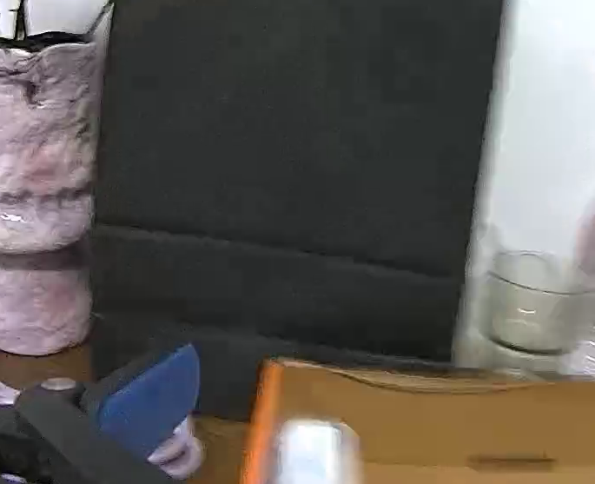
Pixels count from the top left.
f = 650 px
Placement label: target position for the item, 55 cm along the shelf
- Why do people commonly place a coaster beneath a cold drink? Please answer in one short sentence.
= A coaster protects the surface beneath from moisture.
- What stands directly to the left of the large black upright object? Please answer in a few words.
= A mottled pinkish container
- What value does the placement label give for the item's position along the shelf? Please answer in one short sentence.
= The label gives a position of 55 cm.
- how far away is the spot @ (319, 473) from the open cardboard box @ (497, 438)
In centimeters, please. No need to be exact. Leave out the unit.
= 15
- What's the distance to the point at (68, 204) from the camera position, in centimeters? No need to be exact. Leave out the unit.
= 45
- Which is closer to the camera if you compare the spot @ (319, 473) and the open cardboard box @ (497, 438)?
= spot @ (319, 473)
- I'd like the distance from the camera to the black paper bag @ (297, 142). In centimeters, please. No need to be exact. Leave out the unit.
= 39
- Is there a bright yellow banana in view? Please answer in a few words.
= No, there is not.
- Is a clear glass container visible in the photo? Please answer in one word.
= Yes
